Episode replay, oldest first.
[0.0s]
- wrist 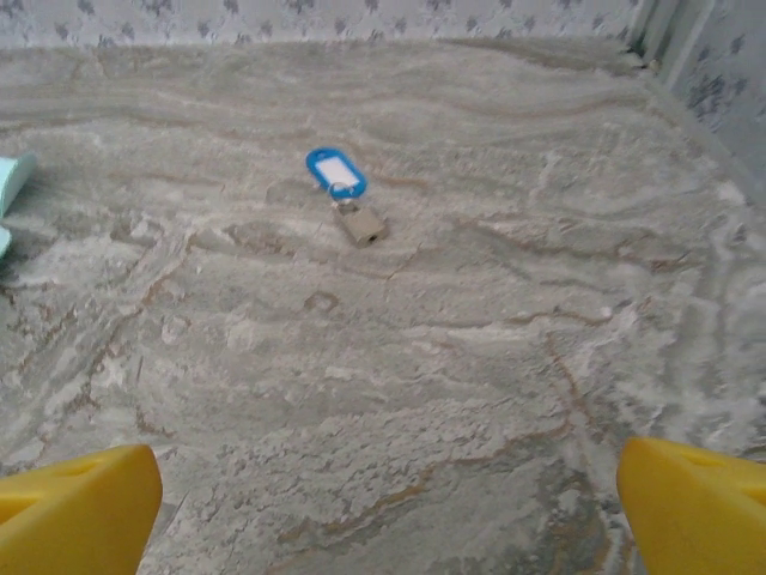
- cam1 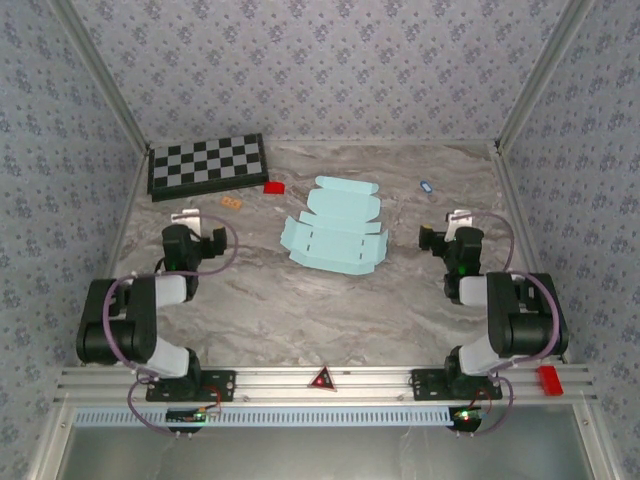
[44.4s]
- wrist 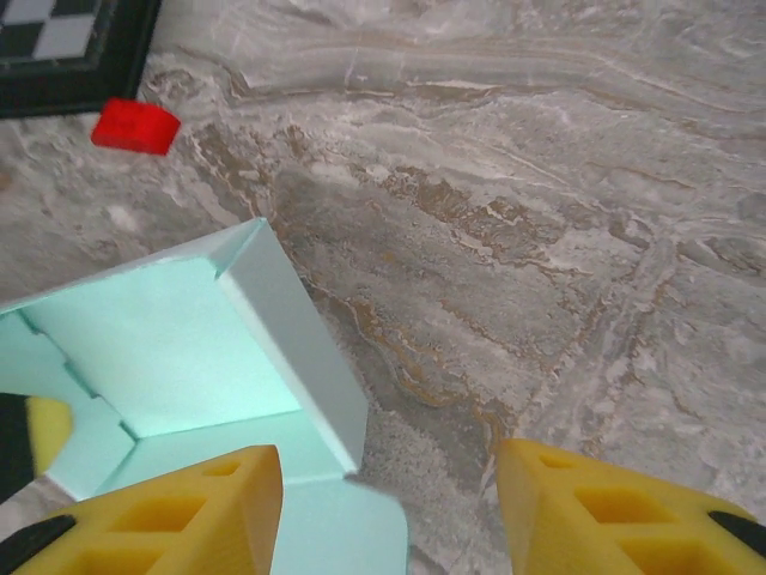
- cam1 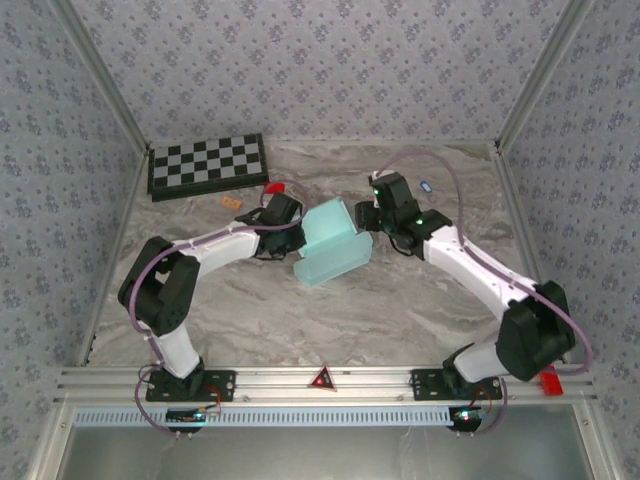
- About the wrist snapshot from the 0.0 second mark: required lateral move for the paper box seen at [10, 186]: left
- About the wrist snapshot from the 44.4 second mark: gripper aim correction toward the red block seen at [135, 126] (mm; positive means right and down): -184, -34
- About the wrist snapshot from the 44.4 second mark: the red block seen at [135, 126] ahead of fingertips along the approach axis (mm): 294
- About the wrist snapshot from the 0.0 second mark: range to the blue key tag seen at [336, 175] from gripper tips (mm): 192
